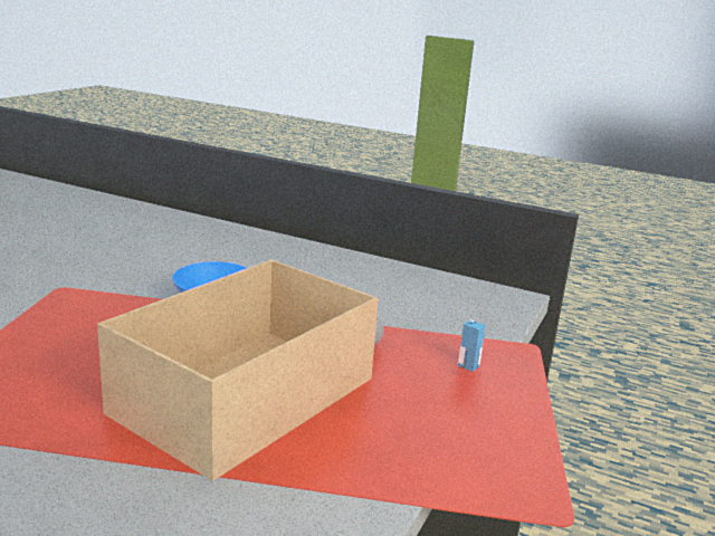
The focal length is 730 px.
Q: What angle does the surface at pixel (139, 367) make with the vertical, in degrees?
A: 0°.
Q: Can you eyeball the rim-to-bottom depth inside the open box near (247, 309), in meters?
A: 0.094 m.
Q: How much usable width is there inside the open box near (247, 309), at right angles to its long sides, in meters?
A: 0.144 m.
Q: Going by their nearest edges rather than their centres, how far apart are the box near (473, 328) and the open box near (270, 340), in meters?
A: 0.107 m.
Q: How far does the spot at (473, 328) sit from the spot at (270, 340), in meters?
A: 0.235 m.
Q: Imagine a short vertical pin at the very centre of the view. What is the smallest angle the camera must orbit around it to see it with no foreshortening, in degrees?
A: 22°.
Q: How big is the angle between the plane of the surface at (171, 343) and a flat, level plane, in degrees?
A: 90°.
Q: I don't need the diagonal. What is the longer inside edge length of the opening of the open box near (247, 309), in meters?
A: 0.226 m.
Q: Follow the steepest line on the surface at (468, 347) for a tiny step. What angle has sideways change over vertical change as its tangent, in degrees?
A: 0°.
